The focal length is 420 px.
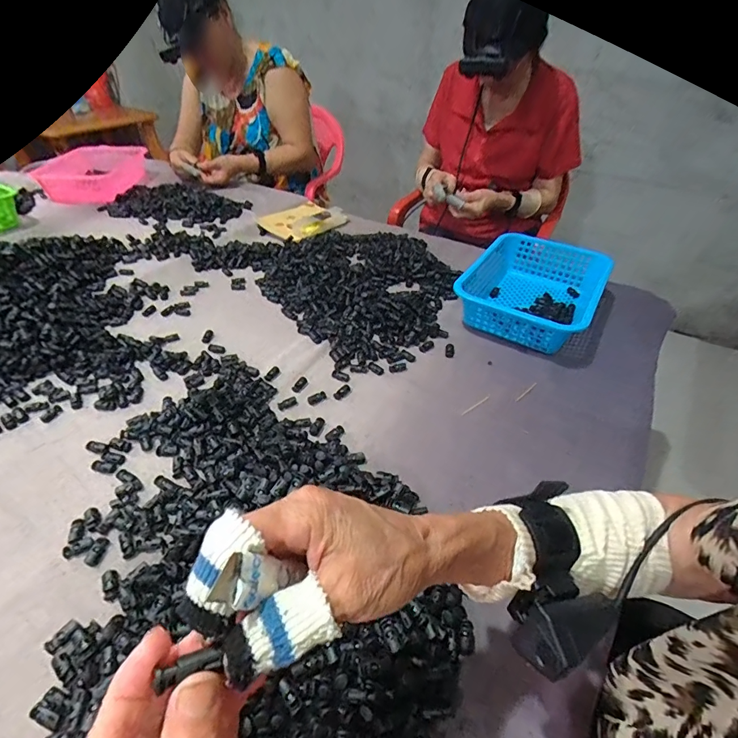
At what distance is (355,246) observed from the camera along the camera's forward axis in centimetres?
98.0

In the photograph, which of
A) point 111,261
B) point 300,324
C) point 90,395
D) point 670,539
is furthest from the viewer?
point 111,261

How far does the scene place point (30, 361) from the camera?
25.13 inches

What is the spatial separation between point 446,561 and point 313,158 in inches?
55.45

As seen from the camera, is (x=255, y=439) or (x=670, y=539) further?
(x=255, y=439)

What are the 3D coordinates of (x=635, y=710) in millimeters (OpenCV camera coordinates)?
(218, 279, 340)

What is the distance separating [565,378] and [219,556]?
2.041 ft

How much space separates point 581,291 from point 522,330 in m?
0.24

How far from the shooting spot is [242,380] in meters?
0.64

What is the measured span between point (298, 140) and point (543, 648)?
1.38m

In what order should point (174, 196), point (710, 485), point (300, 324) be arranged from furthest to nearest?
point (710, 485)
point (174, 196)
point (300, 324)

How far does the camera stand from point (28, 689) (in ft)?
1.15

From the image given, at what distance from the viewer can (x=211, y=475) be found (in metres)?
0.49

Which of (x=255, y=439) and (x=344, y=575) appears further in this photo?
(x=255, y=439)

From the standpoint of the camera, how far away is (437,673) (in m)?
0.35

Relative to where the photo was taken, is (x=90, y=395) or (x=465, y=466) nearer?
(x=465, y=466)

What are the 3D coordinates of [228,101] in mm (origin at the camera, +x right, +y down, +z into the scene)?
(-439, -838, 1301)

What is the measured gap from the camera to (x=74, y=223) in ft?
3.45

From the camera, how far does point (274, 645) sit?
16.5 centimetres

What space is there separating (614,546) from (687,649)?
0.08 meters

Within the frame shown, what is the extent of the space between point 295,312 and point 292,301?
33mm

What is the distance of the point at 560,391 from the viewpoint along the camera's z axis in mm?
640

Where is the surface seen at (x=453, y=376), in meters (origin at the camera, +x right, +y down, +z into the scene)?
(0.133, 0.011, 0.656)
